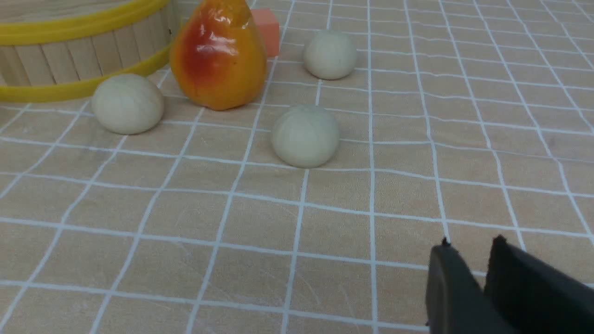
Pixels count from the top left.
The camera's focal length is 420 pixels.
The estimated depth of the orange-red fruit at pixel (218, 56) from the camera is 0.327 metres.
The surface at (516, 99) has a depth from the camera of 0.405 metres.
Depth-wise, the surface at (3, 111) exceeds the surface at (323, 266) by 0.090 metres.
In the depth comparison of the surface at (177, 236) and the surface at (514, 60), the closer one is the surface at (177, 236).
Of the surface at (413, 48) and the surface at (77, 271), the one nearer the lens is the surface at (77, 271).
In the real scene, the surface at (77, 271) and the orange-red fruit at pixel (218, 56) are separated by 0.182 metres, point to point.
